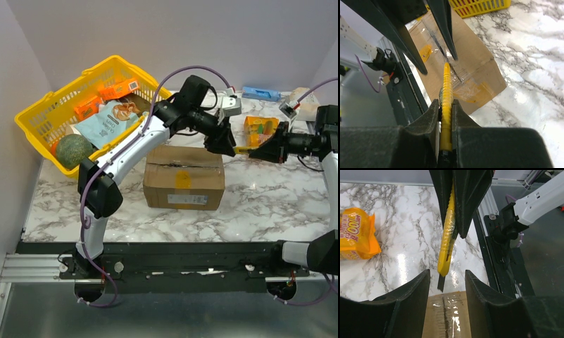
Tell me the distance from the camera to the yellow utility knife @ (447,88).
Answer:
136 millimetres.
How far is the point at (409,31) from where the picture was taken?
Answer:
391 millimetres.
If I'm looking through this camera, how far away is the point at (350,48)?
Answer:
465 millimetres.
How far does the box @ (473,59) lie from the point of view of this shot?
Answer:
262 millimetres.
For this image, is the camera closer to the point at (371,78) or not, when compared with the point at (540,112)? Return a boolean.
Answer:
False
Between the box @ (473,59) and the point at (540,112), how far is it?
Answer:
224 millimetres.
